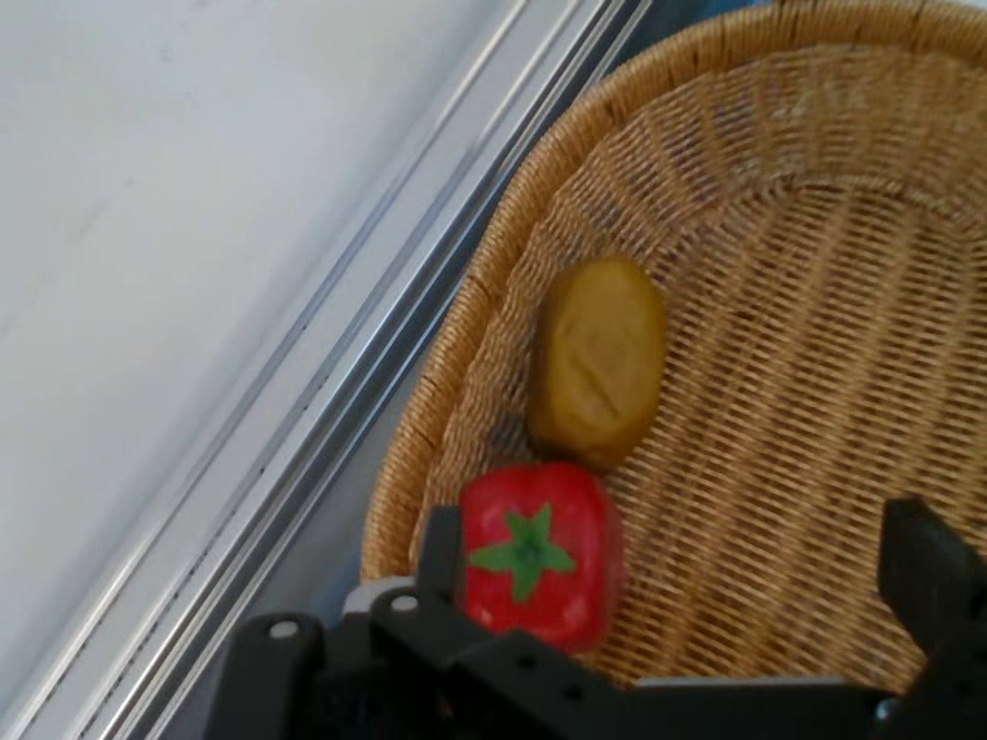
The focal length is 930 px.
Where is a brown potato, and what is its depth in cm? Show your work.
Position in the image: (597, 361)
Endpoints: (582, 465), (614, 254)
Apparent size = sqrt((614 - 582)**2 + (465 - 254)**2) = 213 px
Real size ~ 9.0 cm
Depth = focal length * real size / apparent size = 930 * 9.0 / 213 = 39.3 cm
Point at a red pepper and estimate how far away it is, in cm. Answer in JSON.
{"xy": [542, 554], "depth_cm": 35.0}
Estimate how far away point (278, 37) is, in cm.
46.9
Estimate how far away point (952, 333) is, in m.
0.389
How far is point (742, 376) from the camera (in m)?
0.410
